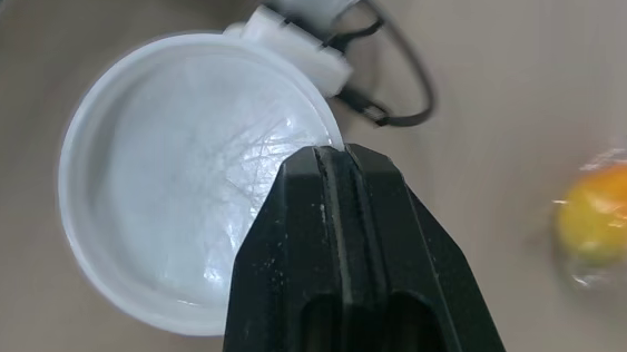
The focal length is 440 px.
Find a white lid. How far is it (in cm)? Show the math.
Pixel: (179, 138)
Endpoints: (103, 293), (260, 47)
Size in the image = √((260 - 103)² + (293 - 47)²) = 292 px
Physical size ≈ 6.8 cm
Distance = focal length × physical size / size in the image = 440 × 6.8 / 292 = 10.2 cm
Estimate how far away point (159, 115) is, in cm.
10.9
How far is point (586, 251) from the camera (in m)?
0.29
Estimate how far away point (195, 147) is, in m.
0.11
